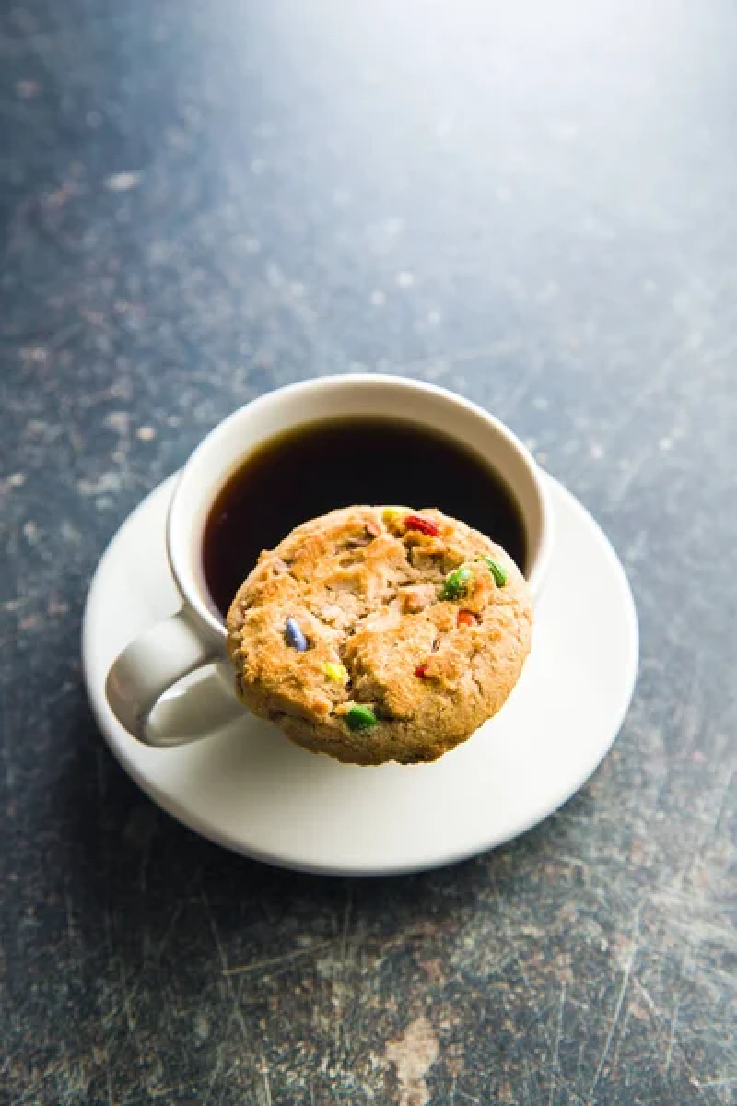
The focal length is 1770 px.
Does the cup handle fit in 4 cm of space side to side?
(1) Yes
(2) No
(1)
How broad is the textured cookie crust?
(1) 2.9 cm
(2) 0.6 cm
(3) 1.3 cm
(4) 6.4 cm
(4)
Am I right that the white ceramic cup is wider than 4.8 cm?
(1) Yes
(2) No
(1)
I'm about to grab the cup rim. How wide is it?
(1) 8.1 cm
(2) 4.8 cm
(1)
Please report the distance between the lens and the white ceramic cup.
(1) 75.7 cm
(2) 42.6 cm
(2)
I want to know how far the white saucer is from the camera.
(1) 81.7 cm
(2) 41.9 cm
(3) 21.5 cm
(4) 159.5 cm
(2)
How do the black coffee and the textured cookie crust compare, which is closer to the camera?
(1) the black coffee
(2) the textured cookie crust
(2)
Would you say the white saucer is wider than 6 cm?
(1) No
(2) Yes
(2)
